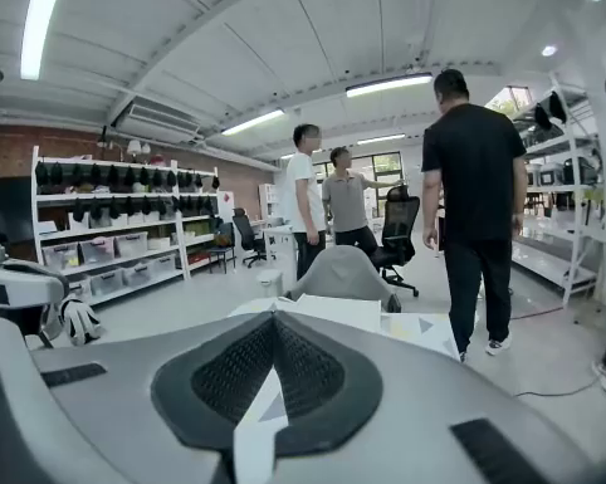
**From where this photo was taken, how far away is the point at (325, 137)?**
441.0 cm

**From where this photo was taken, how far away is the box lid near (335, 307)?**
56.1 cm

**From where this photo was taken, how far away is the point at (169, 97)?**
195.5 cm

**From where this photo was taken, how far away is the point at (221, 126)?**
301.4 cm

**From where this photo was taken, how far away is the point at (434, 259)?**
292.2 cm

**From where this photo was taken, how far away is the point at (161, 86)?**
165.6 cm

